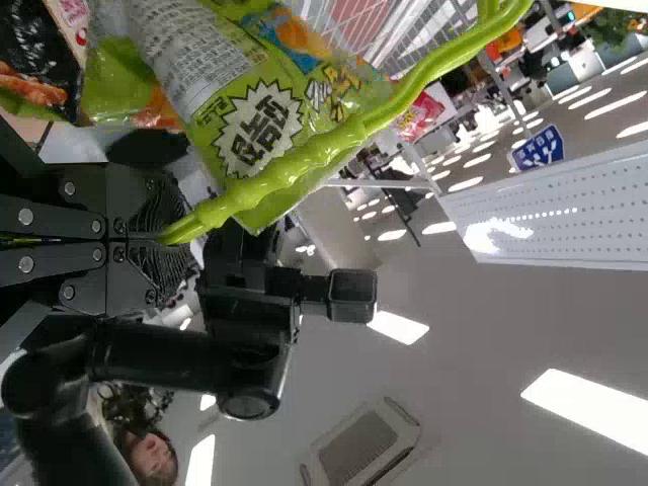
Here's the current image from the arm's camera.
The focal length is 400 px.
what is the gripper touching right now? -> a bright green twisted cord
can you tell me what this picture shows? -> a tilted view from a gripper in a store-like room, with snack bags and a bright green twisted cord up close, a black robot arm, a white pegboard panel and ceiling lights, and part of a person's face at the bottom.
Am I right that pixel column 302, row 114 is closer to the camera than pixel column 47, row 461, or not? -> Yes.
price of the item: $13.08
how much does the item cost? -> $13.08
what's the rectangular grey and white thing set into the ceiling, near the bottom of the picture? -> a ceiling air conditioner or vent
